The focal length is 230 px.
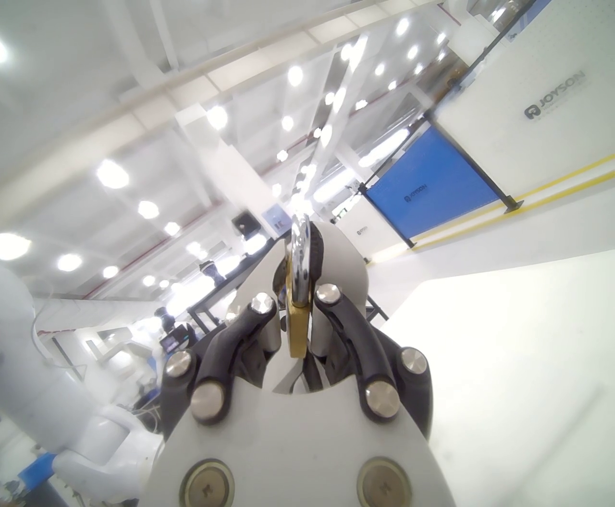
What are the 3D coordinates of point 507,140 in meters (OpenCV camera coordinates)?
(1.637, -0.826, 1.717)

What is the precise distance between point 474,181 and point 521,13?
1.331 meters

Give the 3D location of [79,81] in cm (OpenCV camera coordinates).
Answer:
(-236.4, -175.0, 225.9)

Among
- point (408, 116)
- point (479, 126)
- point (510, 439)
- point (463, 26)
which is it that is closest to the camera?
point (510, 439)

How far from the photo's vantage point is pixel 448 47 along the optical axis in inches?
175.49

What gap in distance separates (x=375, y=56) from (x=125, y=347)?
7773 millimetres

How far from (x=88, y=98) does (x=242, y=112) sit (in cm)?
191.7

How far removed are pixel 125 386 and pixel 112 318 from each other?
1.629 meters

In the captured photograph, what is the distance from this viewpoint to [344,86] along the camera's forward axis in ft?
14.378

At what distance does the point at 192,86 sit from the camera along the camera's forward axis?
2777 millimetres

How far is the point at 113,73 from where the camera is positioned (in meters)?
2.410

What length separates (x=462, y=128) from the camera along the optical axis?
192.8 cm

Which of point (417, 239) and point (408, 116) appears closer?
point (417, 239)

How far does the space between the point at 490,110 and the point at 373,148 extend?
15.138 feet

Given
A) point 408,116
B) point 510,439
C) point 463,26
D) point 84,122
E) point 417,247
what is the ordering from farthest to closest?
point 408,116, point 463,26, point 417,247, point 84,122, point 510,439

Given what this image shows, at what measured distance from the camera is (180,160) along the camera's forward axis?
3637mm

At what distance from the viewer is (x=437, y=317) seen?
0.489 meters

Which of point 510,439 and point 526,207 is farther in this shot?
point 526,207

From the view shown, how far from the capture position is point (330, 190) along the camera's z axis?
6.179 meters

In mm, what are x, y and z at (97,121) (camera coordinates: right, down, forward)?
(-2331, -1422, 2508)

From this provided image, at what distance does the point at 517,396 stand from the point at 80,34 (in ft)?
11.987

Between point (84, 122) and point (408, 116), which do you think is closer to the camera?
point (84, 122)

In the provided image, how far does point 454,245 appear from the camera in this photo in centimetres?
248.3
